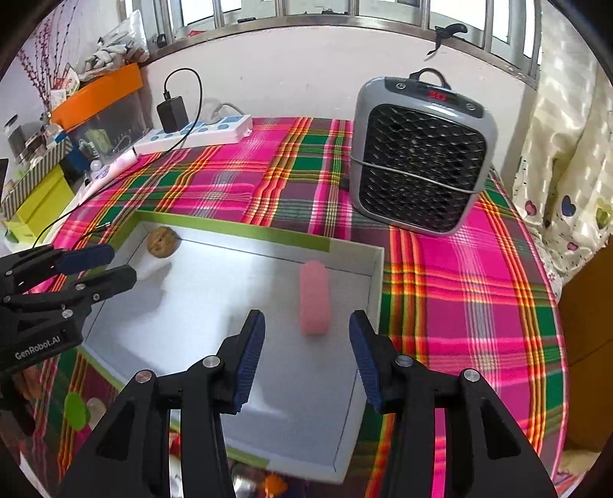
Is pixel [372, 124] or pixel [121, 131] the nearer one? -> pixel [372, 124]
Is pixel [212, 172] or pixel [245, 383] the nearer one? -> pixel [245, 383]
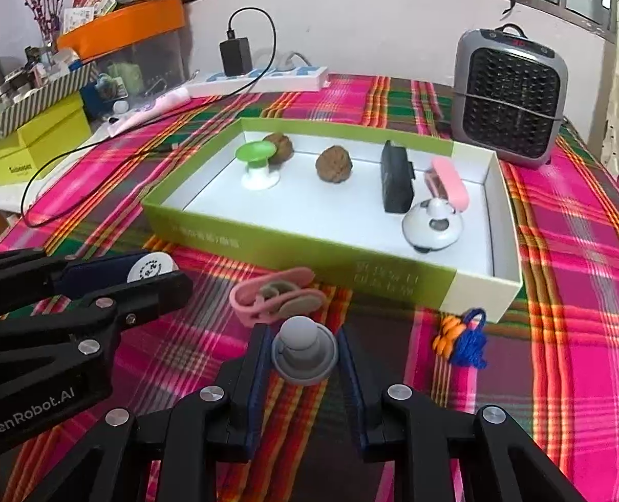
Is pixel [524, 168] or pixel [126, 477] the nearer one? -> pixel [126, 477]
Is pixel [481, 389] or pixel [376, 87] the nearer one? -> pixel [481, 389]
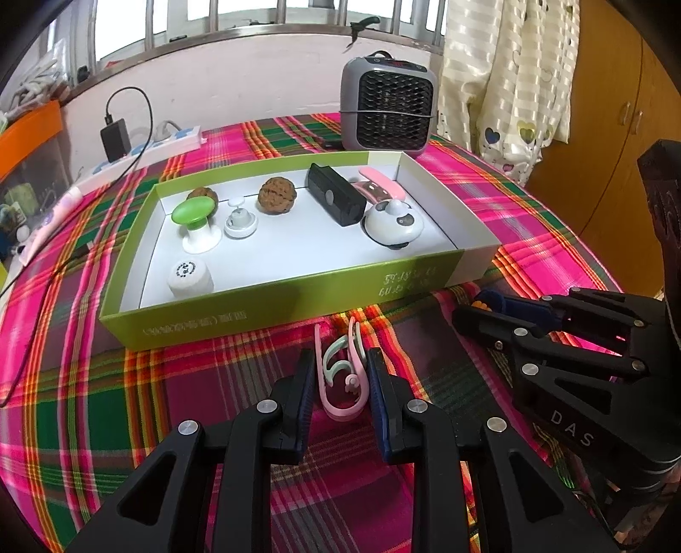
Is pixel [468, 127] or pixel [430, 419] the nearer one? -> pixel [430, 419]
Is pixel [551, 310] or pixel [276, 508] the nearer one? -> pixel [276, 508]
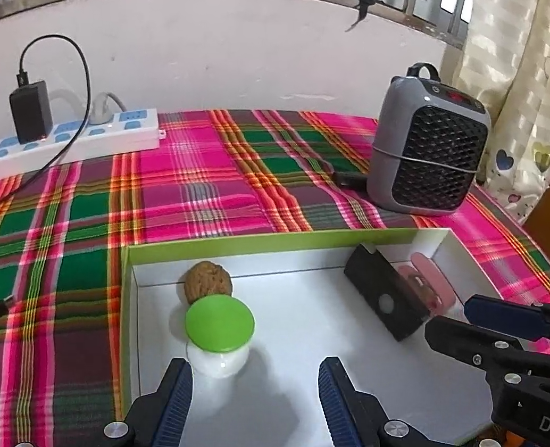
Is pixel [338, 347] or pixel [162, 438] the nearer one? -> pixel [162, 438]
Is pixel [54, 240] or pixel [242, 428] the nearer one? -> pixel [242, 428]
